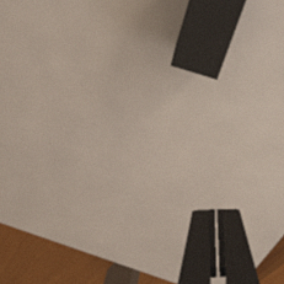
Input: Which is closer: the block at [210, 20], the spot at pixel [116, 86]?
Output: Looks like the block at [210, 20].
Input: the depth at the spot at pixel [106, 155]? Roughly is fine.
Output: It's roughly 0.39 m from the lens.
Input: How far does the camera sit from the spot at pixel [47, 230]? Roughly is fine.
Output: Close to 0.45 m.
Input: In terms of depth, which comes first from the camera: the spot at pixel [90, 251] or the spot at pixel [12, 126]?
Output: The spot at pixel [12, 126], I think.
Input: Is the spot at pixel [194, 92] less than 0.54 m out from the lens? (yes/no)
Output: Yes
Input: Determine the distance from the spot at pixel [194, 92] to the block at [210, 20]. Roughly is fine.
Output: roughly 0.10 m
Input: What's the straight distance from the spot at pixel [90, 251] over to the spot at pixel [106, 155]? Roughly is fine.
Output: Roughly 0.14 m in a straight line.
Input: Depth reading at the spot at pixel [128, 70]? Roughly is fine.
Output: Roughly 0.33 m.
